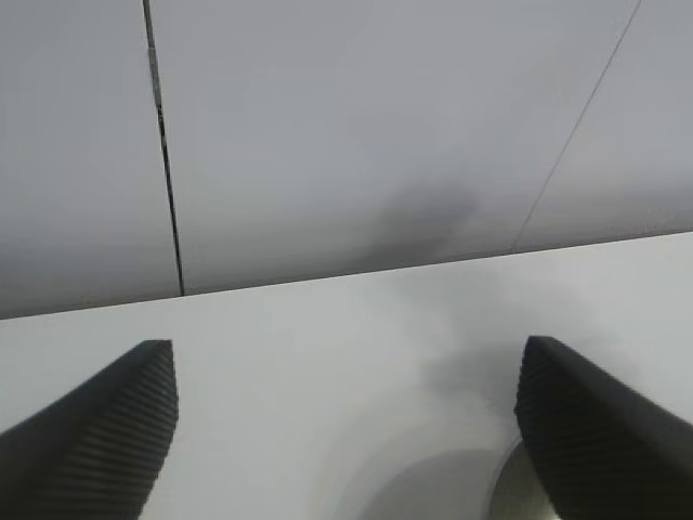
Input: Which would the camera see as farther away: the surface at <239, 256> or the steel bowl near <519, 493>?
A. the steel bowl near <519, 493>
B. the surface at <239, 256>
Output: B
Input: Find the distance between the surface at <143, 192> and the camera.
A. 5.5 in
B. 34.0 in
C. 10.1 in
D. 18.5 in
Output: D
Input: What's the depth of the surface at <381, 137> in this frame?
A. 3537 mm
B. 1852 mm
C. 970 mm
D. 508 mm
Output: D
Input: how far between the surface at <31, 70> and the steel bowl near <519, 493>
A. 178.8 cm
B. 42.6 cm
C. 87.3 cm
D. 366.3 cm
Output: B
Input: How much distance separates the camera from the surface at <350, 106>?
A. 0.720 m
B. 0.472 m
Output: B
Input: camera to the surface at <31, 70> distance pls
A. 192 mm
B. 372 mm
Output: B
